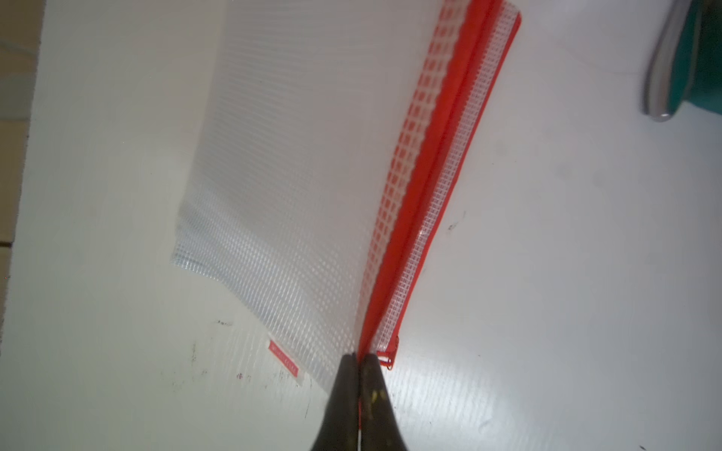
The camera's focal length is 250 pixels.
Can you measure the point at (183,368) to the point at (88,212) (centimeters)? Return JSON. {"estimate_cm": 13.0}
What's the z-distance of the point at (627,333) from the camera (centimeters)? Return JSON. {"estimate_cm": 18.9}
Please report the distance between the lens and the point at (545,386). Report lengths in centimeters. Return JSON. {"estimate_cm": 19.3}
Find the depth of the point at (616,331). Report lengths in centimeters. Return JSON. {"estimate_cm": 18.9}
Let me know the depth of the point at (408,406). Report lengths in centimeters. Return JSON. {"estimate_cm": 19.5}
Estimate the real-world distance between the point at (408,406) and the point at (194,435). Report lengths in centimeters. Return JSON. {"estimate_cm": 17.0}
